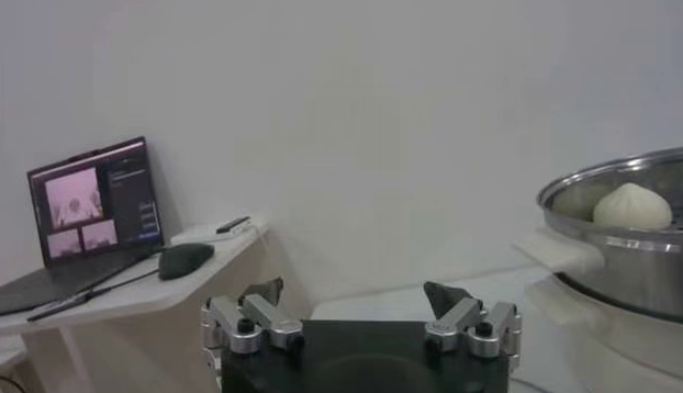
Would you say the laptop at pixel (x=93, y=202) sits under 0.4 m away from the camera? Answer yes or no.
no
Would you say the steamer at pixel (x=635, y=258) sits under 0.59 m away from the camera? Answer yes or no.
yes
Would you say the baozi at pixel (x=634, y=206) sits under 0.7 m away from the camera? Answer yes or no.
yes
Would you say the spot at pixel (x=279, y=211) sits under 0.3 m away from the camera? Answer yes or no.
no
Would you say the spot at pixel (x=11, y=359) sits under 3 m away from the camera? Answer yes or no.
yes
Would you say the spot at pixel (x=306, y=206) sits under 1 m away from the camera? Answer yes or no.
yes
